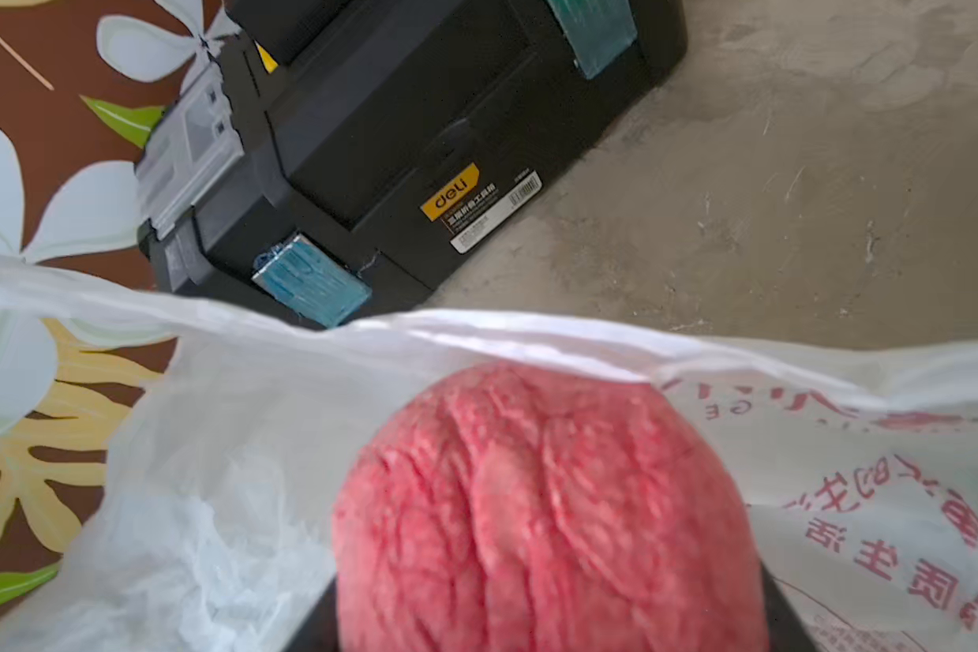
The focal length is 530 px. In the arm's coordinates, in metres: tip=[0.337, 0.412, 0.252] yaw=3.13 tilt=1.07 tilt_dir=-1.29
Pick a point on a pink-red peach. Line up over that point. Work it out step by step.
Pink-red peach: at (549, 533)
Where the gripper would land: (499, 588)
Error right in the image ≈ 0.021 m
Error up in the image ≈ 0.004 m
Image right, in the arm's axes = (cos(yaw), sin(yaw)) = (cos(3.13), sin(3.13)) = (-1.000, 0.012)
Image up, in the arm's axes = (-sin(yaw), cos(yaw)) = (-0.012, -1.000)
Move = error right × image right + error up × image up = 0.021 × (-1.000, 0.012) + 0.004 × (-0.012, -1.000) = (-0.021, -0.004) m
Target = tip + move = (0.337, 0.412) + (-0.021, -0.004) = (0.316, 0.408) m
Length of the move = √((-0.021)² + (-0.004)²) = 0.021 m
Lined up before moving (within 0.02 m)? 0.021 ≥ 0.02, so no
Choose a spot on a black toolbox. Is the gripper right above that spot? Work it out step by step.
Black toolbox: at (437, 59)
Where the gripper would land: (499, 588)
Error right in the image ≈ -0.083 m
Error up in the image ≈ 0.269 m
Image right, in the arm's axes = (cos(yaw), sin(yaw)) = (cos(3.13), sin(3.13)) = (-1.000, 0.012)
Image up, in the arm's axes = (-sin(yaw), cos(yaw)) = (-0.012, -1.000)
Move = error right × image right + error up × image up = -0.083 × (-1.000, 0.012) + 0.269 × (-0.012, -1.000) = (0.080, -0.270) m
Target = tip + move = (0.337, 0.412) + (0.080, -0.270) = (0.417, 0.142) m
Length of the move = √(0.080² + (-0.270)²) = 0.282 m
Lined up (within 0.02 m)? 0.282 ≥ 0.02, so no
